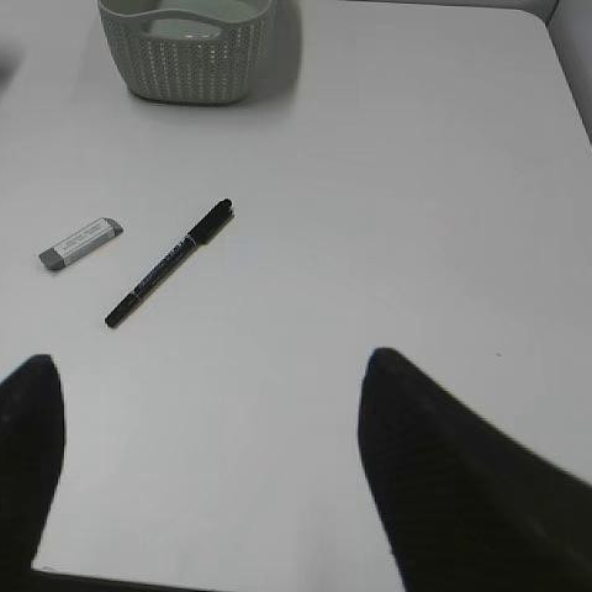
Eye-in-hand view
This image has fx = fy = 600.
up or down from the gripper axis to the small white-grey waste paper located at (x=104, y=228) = down
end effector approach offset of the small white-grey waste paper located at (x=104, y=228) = 32.7 cm
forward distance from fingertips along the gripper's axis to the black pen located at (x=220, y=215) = 33.9 cm
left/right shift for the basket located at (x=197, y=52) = left by 0.6 cm
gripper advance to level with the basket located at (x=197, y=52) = 42.3 cm
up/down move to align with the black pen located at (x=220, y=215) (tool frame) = down by 7.7 cm
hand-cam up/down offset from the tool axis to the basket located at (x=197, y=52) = up by 3.2 cm
